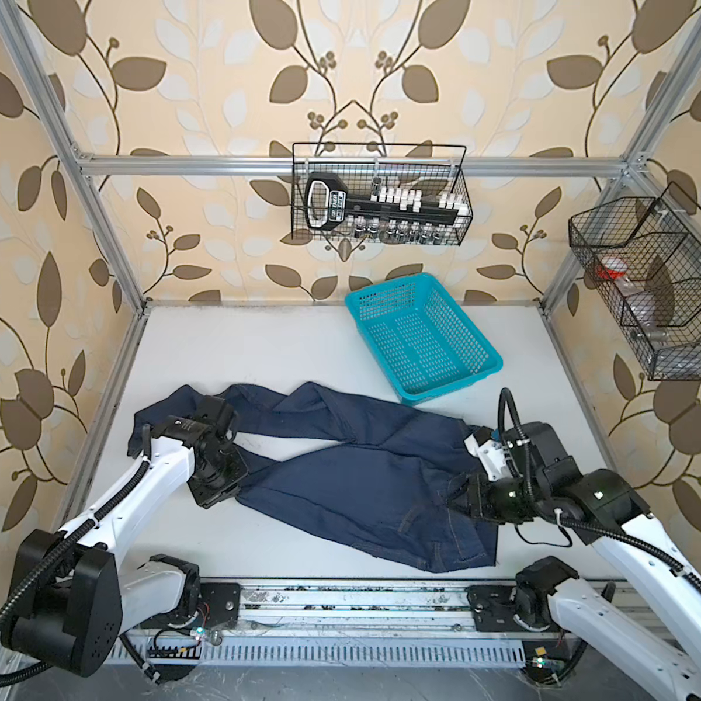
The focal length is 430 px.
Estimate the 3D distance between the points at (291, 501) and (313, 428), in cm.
18.0
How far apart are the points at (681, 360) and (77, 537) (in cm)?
84.2
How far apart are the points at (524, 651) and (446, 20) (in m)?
1.08
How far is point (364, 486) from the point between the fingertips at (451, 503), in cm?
18.0
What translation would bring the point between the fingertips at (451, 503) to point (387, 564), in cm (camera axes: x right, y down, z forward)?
-10.0, 13.6, 6.4
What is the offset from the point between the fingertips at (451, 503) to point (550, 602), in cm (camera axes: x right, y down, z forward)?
11.2, 10.6, -10.8
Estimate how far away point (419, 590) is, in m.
0.78
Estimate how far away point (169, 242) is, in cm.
111.1
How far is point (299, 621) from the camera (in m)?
0.74
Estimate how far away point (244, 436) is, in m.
0.97
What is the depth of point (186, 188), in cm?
99.1
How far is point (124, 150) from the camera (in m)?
0.93
